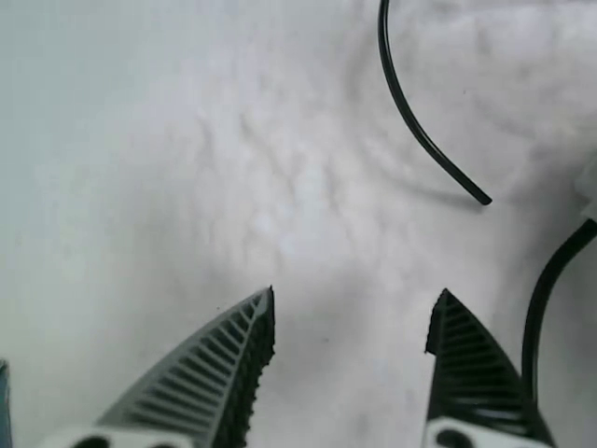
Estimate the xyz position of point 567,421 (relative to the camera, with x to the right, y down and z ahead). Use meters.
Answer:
(0.088, 0.064, 0.137)

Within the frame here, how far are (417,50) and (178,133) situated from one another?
12.0 centimetres

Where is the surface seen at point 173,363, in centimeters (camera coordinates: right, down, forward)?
(-2.8, 3.1, 9.3)

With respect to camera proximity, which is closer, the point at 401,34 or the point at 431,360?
the point at 431,360

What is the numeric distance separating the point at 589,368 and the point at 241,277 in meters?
0.132

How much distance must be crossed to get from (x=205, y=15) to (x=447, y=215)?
16.5 centimetres

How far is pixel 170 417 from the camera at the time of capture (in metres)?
0.080

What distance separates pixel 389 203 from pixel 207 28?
0.138 meters

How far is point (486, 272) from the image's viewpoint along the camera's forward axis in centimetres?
15.5

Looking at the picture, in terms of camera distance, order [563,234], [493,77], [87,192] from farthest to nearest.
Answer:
[87,192] → [493,77] → [563,234]

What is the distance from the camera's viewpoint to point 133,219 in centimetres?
21.1

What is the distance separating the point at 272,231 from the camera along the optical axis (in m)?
0.186

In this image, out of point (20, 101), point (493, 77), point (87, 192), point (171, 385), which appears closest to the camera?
point (171, 385)

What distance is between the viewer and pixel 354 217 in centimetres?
17.5

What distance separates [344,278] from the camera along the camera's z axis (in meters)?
0.171

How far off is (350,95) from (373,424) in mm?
135

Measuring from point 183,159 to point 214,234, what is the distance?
0.145ft

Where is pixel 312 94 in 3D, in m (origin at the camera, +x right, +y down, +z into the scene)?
(0.006, -0.060, 0.195)

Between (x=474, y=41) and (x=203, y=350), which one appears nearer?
(x=203, y=350)

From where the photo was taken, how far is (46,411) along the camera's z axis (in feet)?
0.663

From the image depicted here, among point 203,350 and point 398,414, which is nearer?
point 203,350

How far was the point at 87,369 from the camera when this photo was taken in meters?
0.200

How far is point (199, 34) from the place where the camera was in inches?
8.85
